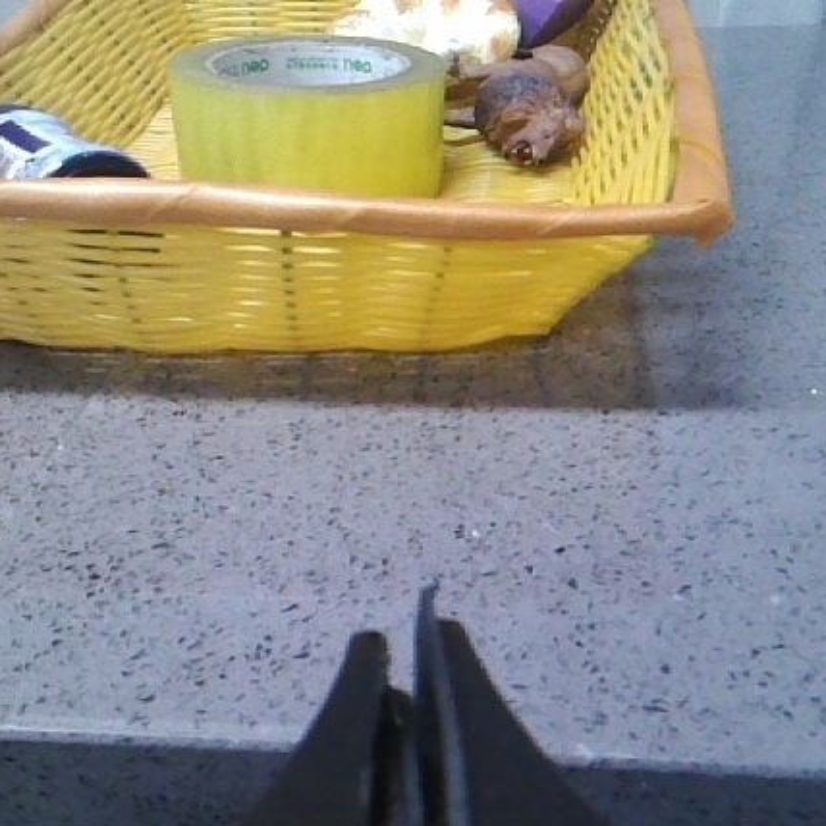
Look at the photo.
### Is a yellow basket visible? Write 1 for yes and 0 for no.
1

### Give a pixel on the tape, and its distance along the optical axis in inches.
(311, 114), 13.5 inches

